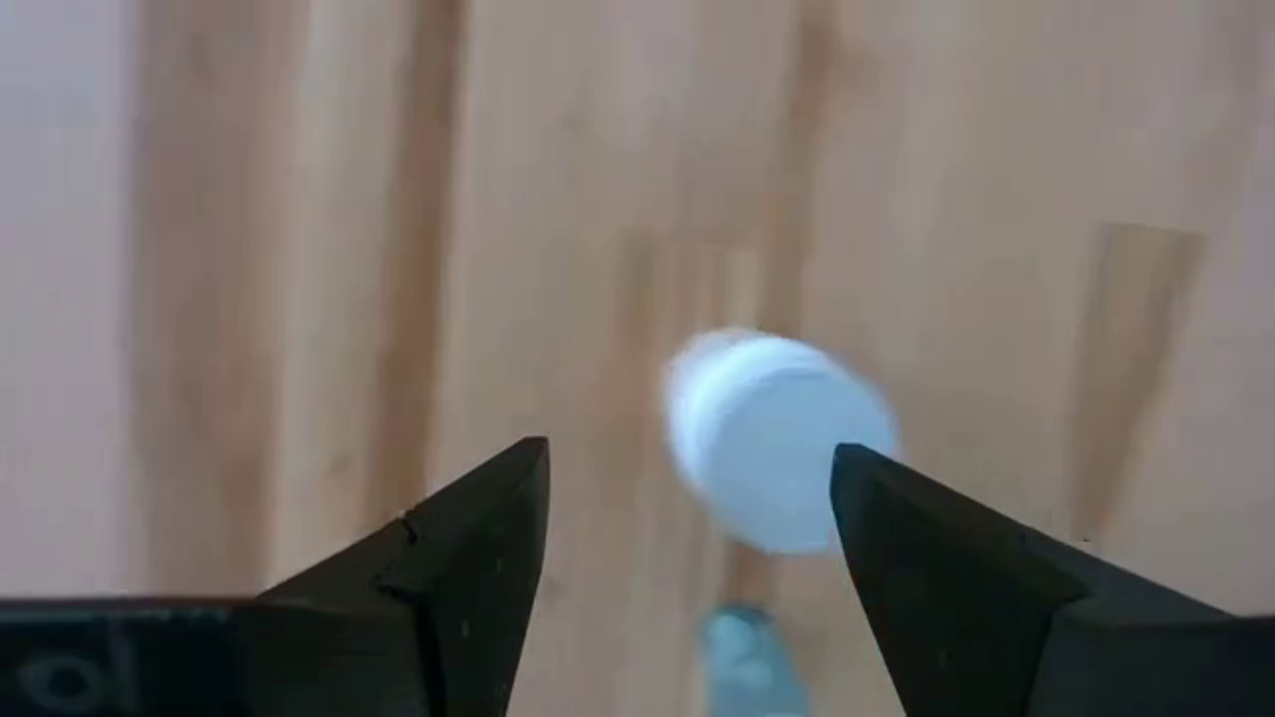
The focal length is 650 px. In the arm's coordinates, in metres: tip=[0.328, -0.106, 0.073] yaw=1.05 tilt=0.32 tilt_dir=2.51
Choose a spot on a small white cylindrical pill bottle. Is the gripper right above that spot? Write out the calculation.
Small white cylindrical pill bottle: pixel (777, 443)
Going straight down, the gripper lands at: (684, 448)
Offset right in the image ≈ 0.020 m
Offset up in the image ≈ 0.001 m
Image right, in the arm's axes = (cos(yaw), sin(yaw)) = (cos(1.05), sin(1.05)) = (0.498, 0.867)
Image up, in the arm's axes = (-sin(yaw), cos(yaw)) = (-0.867, 0.498)
Move = offset right × image right + offset up × image up = 0.020 × (0.498, 0.867) + 0.001 × (-0.867, 0.498) = (0.009, 0.018) m
Goal = tip + move = (0.328, -0.106) + (0.009, 0.018) = (0.337, -0.088) m
Distance to move = √(0.009² + 0.018²) = 0.02012 m
Lined up (within 0.02 m)? 0.02012 ≥ 0.02, so no
